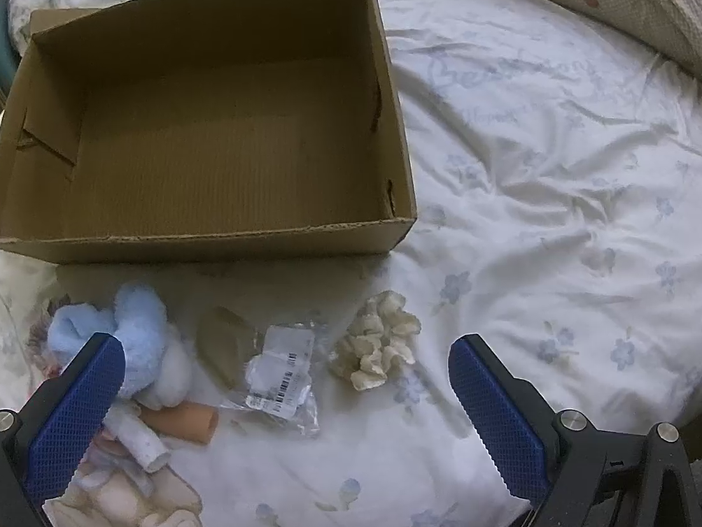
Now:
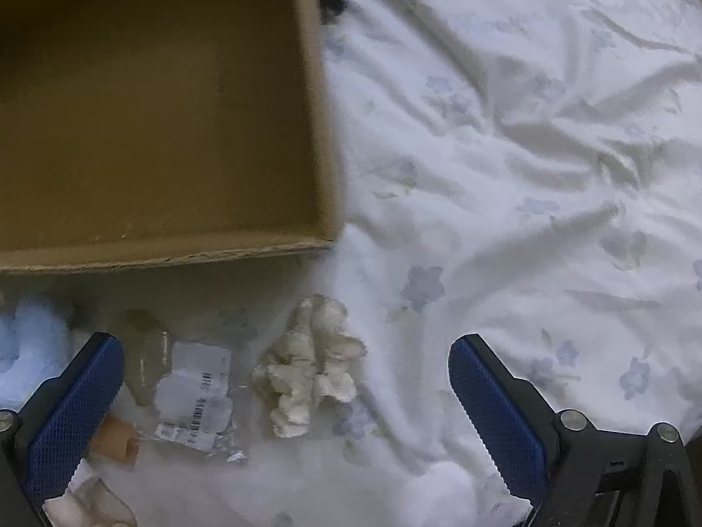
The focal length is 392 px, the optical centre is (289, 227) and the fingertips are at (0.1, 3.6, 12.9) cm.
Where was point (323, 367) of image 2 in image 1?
[388, 341]
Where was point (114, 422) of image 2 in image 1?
[192, 405]
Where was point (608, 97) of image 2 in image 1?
[578, 161]
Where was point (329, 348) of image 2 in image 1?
[393, 326]
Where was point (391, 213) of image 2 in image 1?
[428, 242]
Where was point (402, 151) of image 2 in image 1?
[433, 202]
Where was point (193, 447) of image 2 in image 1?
[277, 415]
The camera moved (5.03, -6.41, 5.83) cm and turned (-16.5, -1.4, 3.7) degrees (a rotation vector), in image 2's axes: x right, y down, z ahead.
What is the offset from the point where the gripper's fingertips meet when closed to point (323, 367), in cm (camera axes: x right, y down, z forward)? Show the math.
Same point in image 1: (388, 341)
Lens distortion: small
With the camera's turn undone = (388, 341) rotated by (16.5, 1.4, -3.7) degrees = (398, 219)
Parallax in y = 219 - 367 = -148 px
Pixels from centre = 219 - 227 = -8 px
Depth = (focal length * move down - pixels from centre * move ahead) / parallax = (392 * (-6.41) - (-8) * 5.83) / (-148) = (-2512.72 - (-46.64)) / (-148) = -2466.08 / (-148) = 16.7 cm
Right of the camera ≈ 1.5 cm
Down from the camera ≈ 6.2 cm
Offset = (right, down, depth) - fingertips = (1.5, 6.2, 16.7) - (0.1, 3.6, 12.9) = (1.4, 2.6, 3.8) cm
Would the fingertips close on that exact spot? no
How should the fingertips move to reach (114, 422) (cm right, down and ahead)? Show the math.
Same point in image 1: (192, 405)
Lens distortion: too large to triangulate
Estimated depth ≈ 18.2 cm
Right of the camera ≈ -9.6 cm
Down from the camera ≈ 10.8 cm
Offset = (right, down, depth) - fingertips = (-9.6, 10.8, 18.2) - (0.1, 3.6, 12.9) = (-9.7, 7.2, 5.3) cm
Would the fingertips close on that exact spot? no
